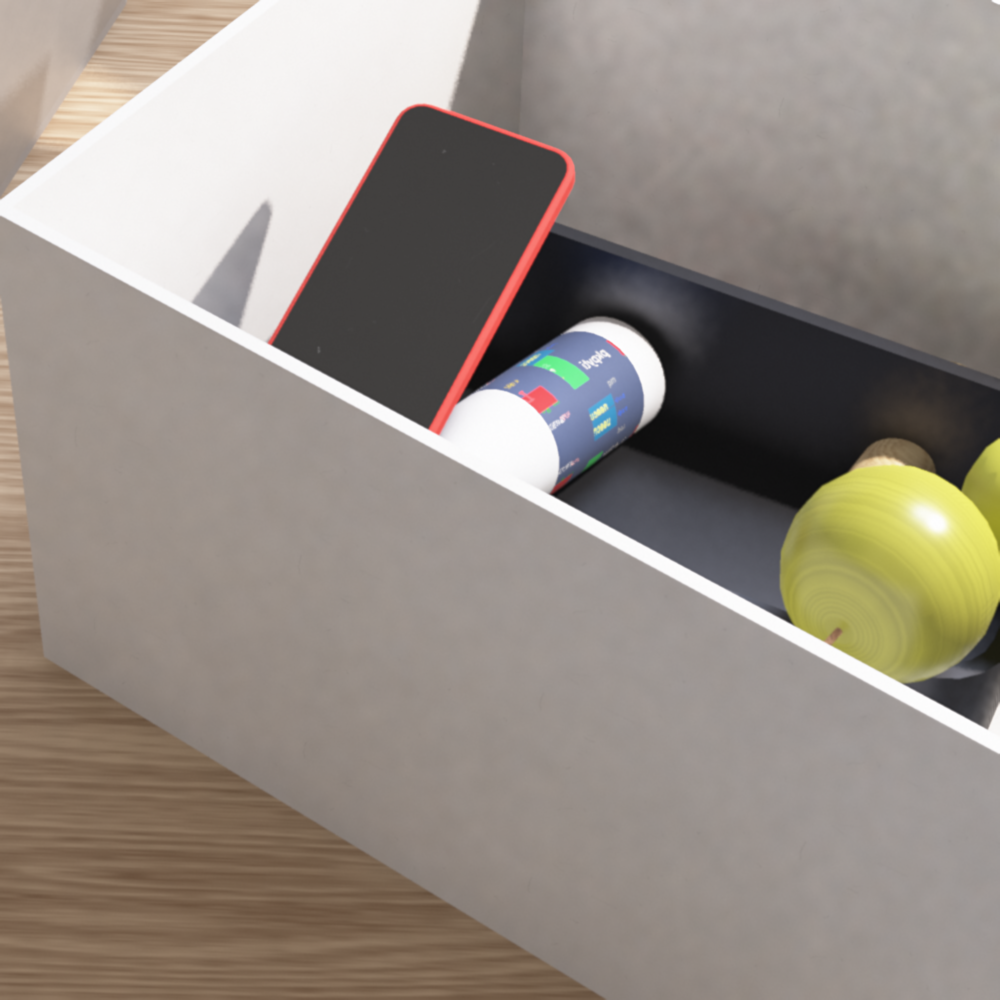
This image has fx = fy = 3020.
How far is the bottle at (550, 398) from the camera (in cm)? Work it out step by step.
True span: about 4.5 cm
Edges: (523, 360), (595, 461)
Apparent span = sqrt((595 - 523)^2 + (461 - 360)^2) = 124 px
Distance = focal length * true span / apparent span = 3020 * 4.5 / 124 = 109.6 cm
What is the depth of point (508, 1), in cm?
118.7
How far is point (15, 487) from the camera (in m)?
1.18
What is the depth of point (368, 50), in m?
1.11
